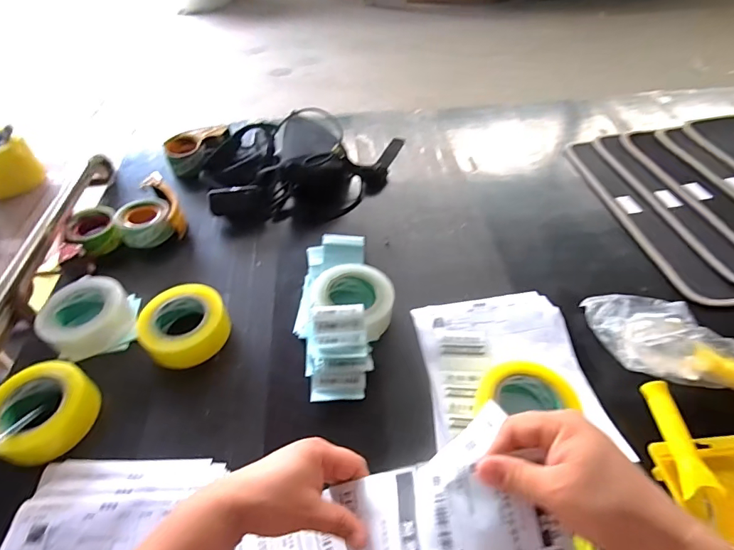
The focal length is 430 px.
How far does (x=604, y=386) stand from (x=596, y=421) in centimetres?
10.0

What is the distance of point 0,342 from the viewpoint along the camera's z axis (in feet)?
1.879

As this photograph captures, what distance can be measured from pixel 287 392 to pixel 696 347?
22.47 inches

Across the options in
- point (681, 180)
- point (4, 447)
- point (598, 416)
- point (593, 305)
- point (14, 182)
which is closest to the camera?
point (4, 447)

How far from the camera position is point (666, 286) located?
2.374 ft

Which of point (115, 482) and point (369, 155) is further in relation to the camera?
point (369, 155)

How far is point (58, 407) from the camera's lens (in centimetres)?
49.9

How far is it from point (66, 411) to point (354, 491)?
37.4cm

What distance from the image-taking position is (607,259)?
0.752 metres

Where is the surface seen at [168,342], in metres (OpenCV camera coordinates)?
(-0.270, 0.092, 0.573)

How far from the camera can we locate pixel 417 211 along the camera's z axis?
32.83 inches

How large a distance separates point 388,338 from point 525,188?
0.456m

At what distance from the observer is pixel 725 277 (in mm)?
716

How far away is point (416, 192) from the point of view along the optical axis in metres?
0.866

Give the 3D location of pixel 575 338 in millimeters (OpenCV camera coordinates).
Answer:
(329, 101, 674)

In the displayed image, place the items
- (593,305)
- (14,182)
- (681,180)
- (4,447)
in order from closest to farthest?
(4,447), (593,305), (14,182), (681,180)

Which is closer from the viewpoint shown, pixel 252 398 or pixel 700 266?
pixel 252 398

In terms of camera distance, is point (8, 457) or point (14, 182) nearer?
point (8, 457)

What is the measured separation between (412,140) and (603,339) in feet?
1.930

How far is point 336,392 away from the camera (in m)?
0.574

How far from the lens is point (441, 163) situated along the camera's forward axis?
0.925m

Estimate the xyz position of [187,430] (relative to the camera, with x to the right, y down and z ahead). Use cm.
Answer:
(-22.5, 19.6, 52.6)

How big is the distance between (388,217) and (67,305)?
21.24 inches
